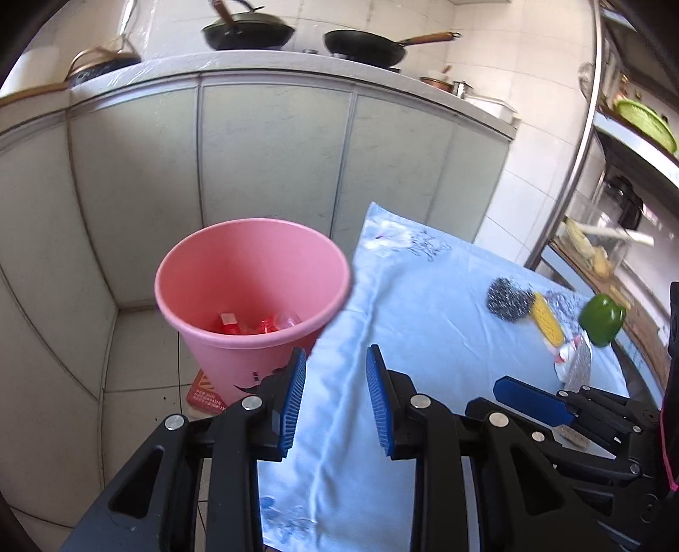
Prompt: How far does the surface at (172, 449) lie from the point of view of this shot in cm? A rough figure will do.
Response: 5cm.

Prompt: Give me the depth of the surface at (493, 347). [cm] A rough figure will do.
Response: 26cm.

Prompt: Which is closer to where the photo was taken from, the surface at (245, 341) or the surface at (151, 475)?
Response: The surface at (151, 475).

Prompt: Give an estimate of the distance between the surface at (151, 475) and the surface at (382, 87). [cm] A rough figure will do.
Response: 81cm.

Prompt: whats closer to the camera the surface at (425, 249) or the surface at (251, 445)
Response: The surface at (251, 445).

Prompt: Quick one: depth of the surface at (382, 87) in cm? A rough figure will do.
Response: 56cm.

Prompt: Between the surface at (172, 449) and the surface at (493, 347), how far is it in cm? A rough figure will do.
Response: 31cm.

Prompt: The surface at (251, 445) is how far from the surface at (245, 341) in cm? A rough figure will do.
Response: 15cm.

